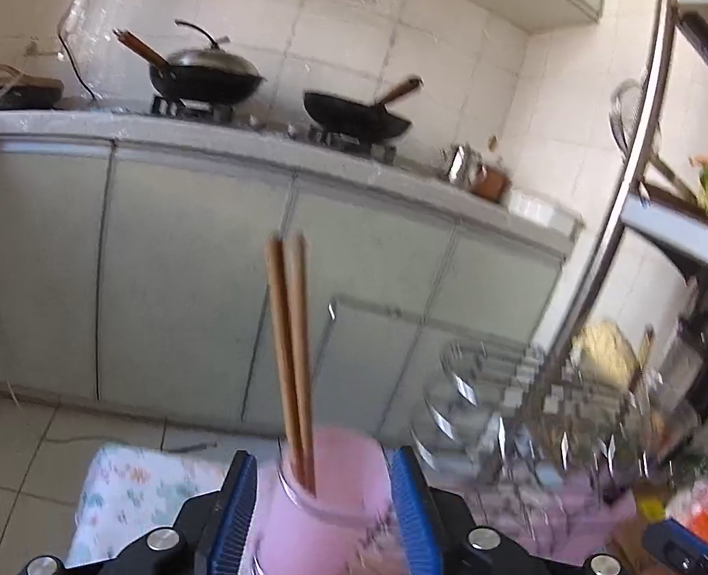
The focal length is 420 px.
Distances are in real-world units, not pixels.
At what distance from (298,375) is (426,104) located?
1423 mm

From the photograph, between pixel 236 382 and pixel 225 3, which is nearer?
pixel 236 382

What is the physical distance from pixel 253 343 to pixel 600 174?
3.396 feet

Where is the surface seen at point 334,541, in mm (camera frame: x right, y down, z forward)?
(-8, 133, 192)

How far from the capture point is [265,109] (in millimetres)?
1286

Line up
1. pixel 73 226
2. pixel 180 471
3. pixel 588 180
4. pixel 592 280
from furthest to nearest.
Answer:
pixel 588 180 > pixel 73 226 > pixel 592 280 > pixel 180 471

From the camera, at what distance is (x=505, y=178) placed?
1304mm

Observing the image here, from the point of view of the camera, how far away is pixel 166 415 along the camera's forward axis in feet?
3.235

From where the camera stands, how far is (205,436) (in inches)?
40.83

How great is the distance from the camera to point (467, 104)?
1.429 meters

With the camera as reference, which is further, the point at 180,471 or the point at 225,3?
the point at 225,3

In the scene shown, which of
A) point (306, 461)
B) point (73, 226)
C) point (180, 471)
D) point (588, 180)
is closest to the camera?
point (306, 461)

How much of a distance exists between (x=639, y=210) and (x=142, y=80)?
138.0cm

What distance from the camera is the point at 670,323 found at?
73.7 centimetres

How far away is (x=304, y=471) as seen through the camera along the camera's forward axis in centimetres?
19.3

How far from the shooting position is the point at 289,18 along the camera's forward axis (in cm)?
118.2

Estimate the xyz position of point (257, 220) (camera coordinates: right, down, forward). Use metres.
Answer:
(-0.200, -0.145, 0.863)

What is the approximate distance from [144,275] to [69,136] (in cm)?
35.8

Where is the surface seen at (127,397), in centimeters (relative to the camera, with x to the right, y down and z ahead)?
(-58.2, 26.8, 94.0)

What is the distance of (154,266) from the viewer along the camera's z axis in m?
0.840

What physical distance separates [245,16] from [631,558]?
5.271ft

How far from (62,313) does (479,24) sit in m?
1.644

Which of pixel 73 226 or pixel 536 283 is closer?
pixel 73 226
